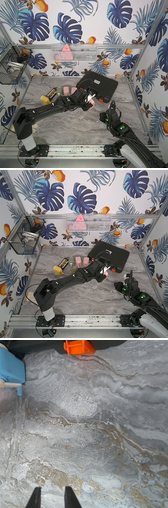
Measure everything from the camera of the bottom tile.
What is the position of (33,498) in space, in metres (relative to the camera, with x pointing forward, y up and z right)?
(0.074, -0.045, -0.033)

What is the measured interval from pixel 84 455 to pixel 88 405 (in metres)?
0.08

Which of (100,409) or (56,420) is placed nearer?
(100,409)

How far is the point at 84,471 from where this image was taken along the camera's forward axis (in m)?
0.20

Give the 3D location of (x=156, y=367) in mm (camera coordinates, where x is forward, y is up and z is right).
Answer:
(188, 68, 90)

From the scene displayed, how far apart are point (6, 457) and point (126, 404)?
27.3 cm

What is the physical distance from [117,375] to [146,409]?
6.3 cm

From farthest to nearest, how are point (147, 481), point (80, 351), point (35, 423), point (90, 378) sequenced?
point (35, 423), point (90, 378), point (80, 351), point (147, 481)

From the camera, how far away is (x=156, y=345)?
0.19m

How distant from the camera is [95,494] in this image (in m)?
0.19

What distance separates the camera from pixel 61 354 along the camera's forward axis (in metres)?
0.25

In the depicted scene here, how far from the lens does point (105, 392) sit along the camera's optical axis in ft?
0.68

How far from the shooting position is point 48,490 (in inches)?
8.36

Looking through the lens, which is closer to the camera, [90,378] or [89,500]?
[89,500]

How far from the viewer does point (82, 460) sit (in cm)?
20.1

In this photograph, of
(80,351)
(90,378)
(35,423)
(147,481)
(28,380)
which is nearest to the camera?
(147,481)

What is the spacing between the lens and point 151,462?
0.17 metres

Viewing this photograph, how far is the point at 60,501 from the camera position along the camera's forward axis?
7.94 inches

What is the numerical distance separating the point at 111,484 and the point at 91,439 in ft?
0.21

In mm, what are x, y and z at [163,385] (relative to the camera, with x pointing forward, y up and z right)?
(183, 45, 95)

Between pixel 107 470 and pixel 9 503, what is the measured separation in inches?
8.78

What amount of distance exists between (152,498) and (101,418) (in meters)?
0.11
